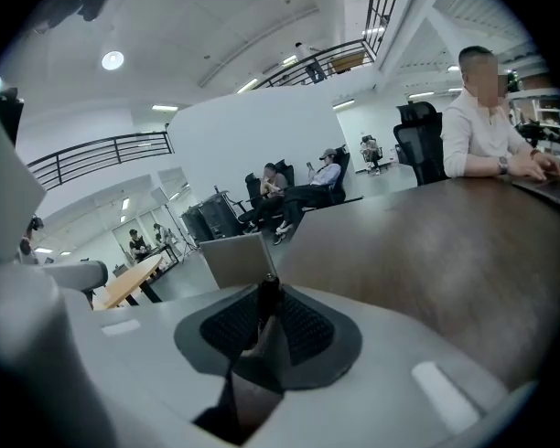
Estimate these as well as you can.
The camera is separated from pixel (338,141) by 1.91 m.
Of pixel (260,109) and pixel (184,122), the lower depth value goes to pixel (260,109).
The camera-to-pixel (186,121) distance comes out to 2.64 m.
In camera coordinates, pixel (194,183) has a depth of 3.33 m.
